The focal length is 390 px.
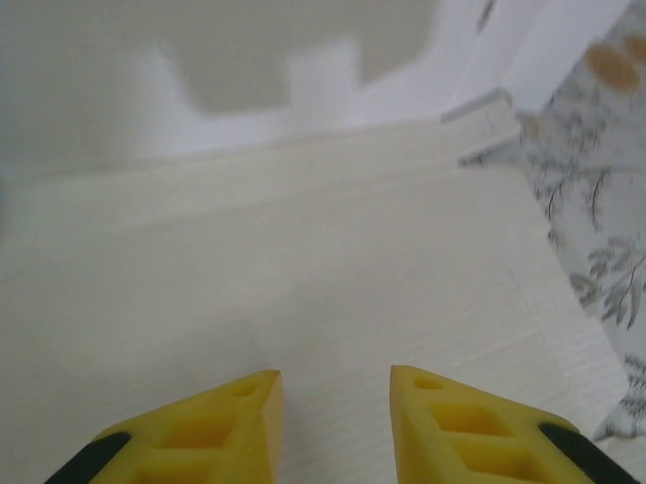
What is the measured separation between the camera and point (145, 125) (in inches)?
5.64

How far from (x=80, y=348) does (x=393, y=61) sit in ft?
0.505

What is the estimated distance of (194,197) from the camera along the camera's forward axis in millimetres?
153

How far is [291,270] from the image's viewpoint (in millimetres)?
151

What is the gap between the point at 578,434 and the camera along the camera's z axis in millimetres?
62

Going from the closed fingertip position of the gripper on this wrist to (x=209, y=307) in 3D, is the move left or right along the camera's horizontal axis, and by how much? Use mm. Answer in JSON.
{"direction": "left", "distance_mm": 43}

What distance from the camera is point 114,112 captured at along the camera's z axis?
0.135 metres

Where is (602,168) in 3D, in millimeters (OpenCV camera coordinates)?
(152, -41, 215)

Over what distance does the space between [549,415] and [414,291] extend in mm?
94

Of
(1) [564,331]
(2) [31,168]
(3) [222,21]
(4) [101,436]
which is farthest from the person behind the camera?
(1) [564,331]

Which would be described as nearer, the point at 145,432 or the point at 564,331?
the point at 145,432

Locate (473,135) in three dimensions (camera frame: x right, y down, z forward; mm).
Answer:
(75, -55, 200)

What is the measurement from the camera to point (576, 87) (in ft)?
0.776

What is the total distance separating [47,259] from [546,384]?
0.194 metres

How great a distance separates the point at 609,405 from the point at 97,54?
229mm

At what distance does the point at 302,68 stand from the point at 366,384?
119 mm

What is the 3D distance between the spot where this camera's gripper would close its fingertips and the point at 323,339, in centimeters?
5.1

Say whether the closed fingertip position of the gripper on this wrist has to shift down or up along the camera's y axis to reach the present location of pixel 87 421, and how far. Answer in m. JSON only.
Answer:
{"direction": "down", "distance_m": 0.020}

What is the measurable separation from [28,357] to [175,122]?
0.092 metres

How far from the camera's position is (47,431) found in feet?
0.379

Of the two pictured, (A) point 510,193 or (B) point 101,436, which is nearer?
(B) point 101,436

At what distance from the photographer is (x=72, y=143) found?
14.1 cm

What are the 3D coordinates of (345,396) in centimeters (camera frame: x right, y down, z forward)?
(0.7, 5.5, 13.9)

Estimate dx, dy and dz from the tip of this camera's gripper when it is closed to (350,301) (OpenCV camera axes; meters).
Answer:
(0.008, -0.011, 0.059)

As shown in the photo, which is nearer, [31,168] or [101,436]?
[101,436]

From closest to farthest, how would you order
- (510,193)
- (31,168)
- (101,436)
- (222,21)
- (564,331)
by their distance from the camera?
(101,436) → (222,21) → (31,168) → (564,331) → (510,193)

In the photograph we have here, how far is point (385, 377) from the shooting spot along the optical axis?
0.475 feet
